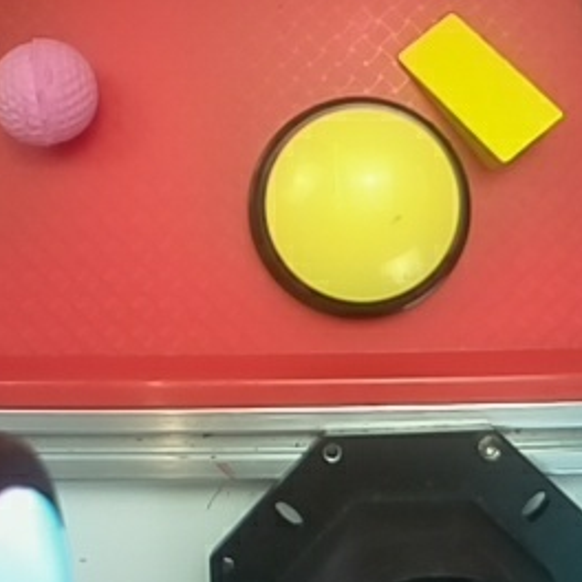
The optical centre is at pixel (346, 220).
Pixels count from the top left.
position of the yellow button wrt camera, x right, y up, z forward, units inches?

[0.2, 0.2, 11.1]

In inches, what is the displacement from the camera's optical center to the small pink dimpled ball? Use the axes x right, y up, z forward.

[-4.7, 2.0, 11.2]

